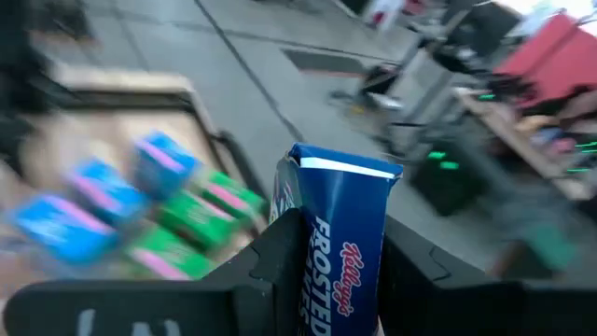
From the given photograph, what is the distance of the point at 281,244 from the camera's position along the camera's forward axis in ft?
0.244

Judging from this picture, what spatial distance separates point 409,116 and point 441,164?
1.034 meters

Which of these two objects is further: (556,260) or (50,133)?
(556,260)

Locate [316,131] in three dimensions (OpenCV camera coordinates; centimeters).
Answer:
(14.5, -34.6, 272.0)

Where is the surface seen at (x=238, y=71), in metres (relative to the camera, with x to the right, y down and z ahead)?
(-0.598, -0.943, 2.889)

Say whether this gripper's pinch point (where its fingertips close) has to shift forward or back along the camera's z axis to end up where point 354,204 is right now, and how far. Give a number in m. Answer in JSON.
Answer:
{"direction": "back", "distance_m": 0.028}

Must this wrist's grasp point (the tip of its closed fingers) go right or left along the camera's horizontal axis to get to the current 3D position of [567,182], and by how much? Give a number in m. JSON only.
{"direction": "right", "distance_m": 1.914}

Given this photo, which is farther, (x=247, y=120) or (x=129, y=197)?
(x=247, y=120)

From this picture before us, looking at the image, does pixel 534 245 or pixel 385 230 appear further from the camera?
pixel 534 245

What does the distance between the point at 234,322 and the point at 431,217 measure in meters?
2.754

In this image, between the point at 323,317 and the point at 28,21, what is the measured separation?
82.4 centimetres

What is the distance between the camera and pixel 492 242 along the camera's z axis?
2661 millimetres

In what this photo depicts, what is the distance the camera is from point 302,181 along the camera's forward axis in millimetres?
87

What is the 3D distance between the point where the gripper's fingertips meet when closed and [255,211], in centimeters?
28.9

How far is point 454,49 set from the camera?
2.832 m

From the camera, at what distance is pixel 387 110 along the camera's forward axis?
11.388 feet

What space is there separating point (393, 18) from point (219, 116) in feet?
13.814

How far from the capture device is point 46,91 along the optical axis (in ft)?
2.267

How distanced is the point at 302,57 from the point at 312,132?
1.408 metres

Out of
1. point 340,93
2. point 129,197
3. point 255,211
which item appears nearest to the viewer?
point 129,197

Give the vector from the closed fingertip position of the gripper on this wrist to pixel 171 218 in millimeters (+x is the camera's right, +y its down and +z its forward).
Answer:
(-154, 36, 223)

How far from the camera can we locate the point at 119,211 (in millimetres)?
305

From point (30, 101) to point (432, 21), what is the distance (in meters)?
3.237

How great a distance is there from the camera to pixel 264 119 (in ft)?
8.370

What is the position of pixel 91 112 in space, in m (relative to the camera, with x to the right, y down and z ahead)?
(-0.516, -0.141, 0.737)

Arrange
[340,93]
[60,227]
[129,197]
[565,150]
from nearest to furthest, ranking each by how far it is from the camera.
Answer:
1. [60,227]
2. [129,197]
3. [565,150]
4. [340,93]

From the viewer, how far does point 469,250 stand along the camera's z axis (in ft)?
7.944
